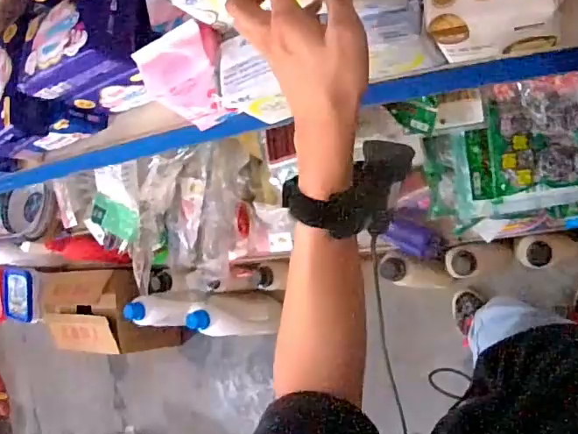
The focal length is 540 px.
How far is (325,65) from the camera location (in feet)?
1.13

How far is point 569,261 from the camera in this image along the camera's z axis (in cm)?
120.2

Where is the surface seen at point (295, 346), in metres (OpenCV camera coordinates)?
(0.003, 0.102, 0.417)

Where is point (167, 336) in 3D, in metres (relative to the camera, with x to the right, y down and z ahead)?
(-0.399, 0.383, 1.674)

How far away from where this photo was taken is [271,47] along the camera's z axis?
367 mm

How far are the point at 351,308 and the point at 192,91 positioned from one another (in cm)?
27.5

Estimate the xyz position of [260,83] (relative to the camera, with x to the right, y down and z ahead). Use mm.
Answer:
(-28, -120, 481)

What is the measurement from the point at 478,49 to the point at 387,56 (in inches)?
3.16

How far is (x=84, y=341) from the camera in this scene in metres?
1.72

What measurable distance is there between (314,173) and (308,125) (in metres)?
0.03

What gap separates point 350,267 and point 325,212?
5.0 cm

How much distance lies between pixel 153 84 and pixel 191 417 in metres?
1.55

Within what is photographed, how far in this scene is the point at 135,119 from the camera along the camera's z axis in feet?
2.19

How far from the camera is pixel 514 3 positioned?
1.214ft

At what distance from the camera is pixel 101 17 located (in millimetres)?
523

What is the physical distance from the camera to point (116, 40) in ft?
1.77

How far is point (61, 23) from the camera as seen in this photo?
0.54 metres
